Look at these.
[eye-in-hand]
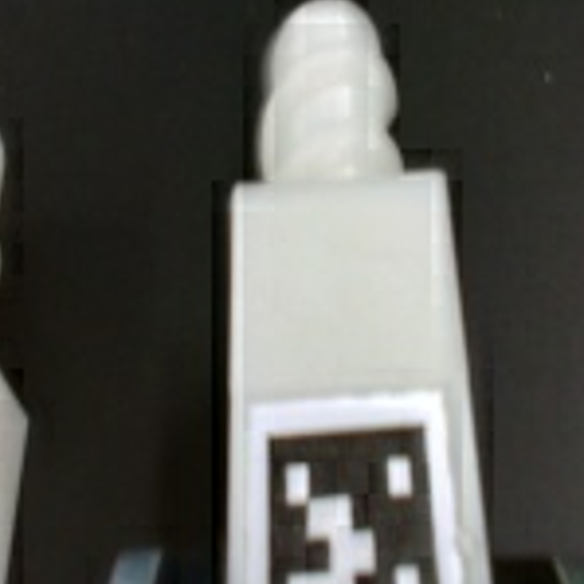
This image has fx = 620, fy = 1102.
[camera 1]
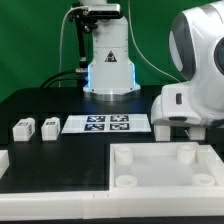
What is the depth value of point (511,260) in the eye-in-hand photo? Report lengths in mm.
116 mm
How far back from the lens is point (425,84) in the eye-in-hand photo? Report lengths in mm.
129 mm
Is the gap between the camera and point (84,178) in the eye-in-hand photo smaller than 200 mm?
yes
